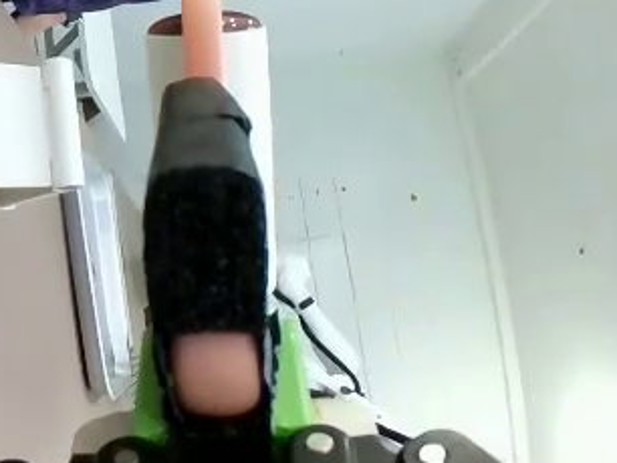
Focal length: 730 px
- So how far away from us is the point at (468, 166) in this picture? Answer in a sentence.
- The point at (468, 166) is at a depth of 13.2 feet.
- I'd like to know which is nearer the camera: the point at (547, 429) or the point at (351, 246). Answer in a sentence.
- Between the point at (547, 429) and the point at (351, 246), the one closer to the camera is the point at (547, 429).
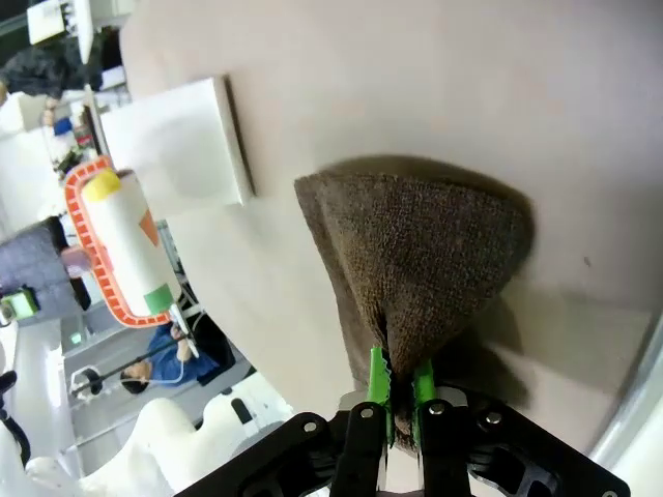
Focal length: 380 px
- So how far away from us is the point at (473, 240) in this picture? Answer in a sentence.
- The point at (473, 240) is at a depth of 0.4 feet.
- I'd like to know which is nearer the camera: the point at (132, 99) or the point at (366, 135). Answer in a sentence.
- Between the point at (132, 99) and the point at (366, 135), the one closer to the camera is the point at (366, 135).
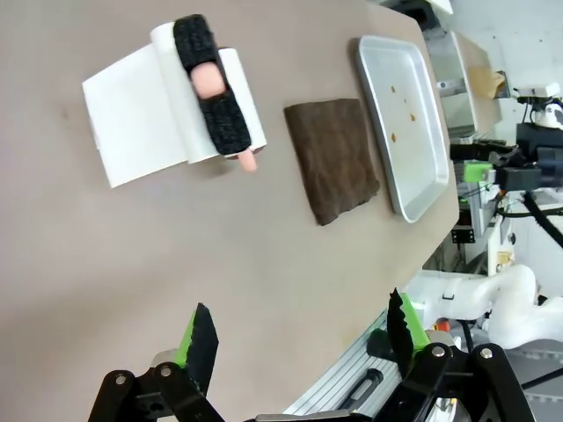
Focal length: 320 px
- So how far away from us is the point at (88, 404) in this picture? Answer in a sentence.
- The point at (88, 404) is at a depth of 0.7 feet.
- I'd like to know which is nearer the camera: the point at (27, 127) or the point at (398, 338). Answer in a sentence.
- Between the point at (27, 127) and the point at (398, 338), the one closer to the camera is the point at (398, 338).
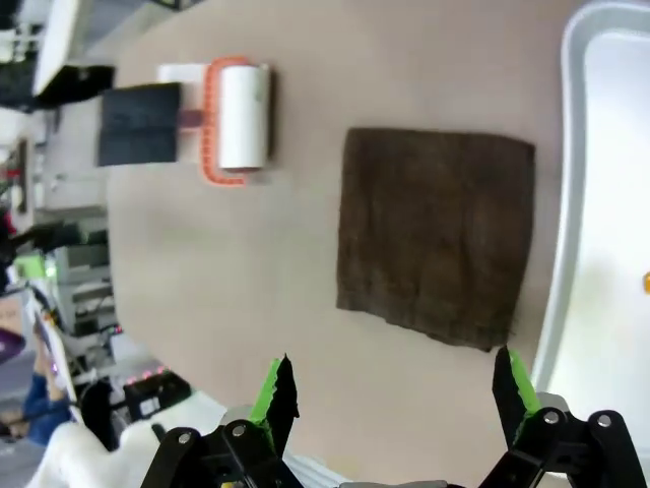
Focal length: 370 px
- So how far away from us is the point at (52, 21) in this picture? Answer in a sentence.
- The point at (52, 21) is at a depth of 3.7 feet.
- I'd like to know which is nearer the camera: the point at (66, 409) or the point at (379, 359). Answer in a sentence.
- Between the point at (66, 409) and the point at (379, 359), the one closer to the camera is the point at (379, 359).
